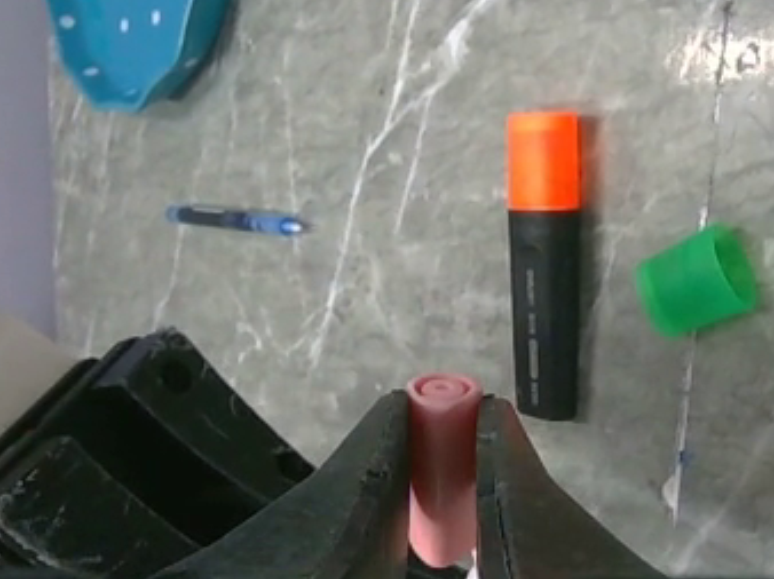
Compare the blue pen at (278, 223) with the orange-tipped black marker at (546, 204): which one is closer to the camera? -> The nearer one is the orange-tipped black marker.
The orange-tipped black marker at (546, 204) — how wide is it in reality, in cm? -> Looks like 2.4 cm.
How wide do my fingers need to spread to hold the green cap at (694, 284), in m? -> Somewhere near 0.033 m.
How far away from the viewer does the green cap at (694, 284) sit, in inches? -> Somewhere near 10.4 in.
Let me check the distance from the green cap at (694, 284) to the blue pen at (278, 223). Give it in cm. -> About 22.3 cm apart.
